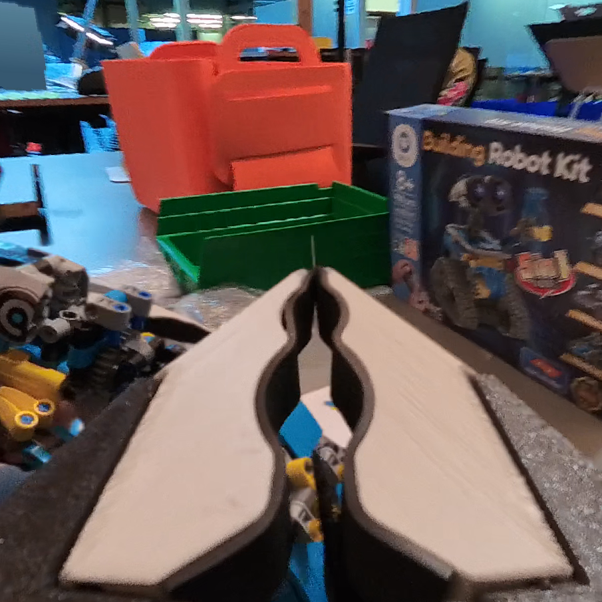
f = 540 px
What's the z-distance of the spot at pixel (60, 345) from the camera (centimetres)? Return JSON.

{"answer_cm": 20.7}

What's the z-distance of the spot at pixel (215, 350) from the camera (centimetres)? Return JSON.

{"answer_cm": 10.3}

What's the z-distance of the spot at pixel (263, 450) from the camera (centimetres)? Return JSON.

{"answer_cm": 8.0}

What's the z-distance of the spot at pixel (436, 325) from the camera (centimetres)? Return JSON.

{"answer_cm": 61.2}

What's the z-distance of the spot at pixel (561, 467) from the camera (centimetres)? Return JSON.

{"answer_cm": 7.5}

